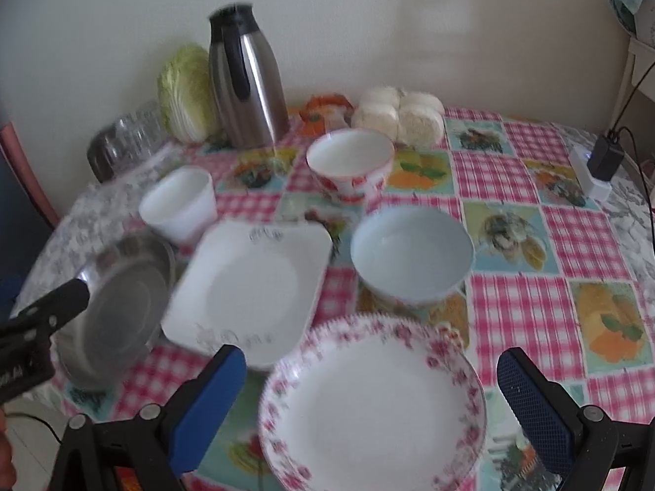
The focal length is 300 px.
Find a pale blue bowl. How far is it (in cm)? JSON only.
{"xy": [412, 256], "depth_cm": 30.5}
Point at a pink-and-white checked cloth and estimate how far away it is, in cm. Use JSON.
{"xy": [506, 177], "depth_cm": 41.9}
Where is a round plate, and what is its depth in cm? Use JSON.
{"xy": [373, 414], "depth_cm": 23.2}
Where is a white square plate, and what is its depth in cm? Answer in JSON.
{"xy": [252, 285], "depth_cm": 31.4}
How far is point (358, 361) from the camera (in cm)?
26.1
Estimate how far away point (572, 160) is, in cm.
44.6
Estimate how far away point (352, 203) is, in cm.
38.0
